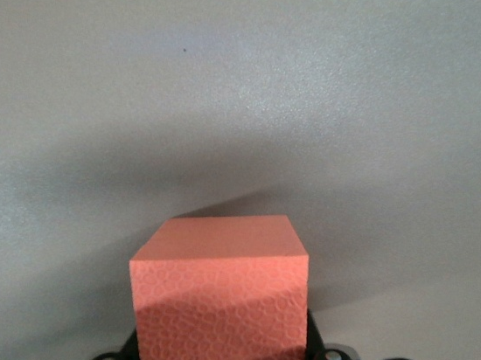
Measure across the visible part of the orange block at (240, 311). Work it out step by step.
Physical size ≈ 5.8 cm
Opposite edges: (135, 311), (305, 311)
Size in pixels = 305 - 135 = 170 px
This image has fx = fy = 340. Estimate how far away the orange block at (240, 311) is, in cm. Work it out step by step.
Depth = focal length · physical size / size in pixels = 340 · 5.8 / 170 = 11.6 cm
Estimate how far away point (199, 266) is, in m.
0.112
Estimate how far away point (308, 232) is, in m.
0.173
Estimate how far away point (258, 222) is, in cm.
15.7
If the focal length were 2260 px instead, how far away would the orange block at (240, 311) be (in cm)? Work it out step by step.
Depth = focal length · physical size / size in pixels = 2260 · 5.8 / 170 = 77.1 cm
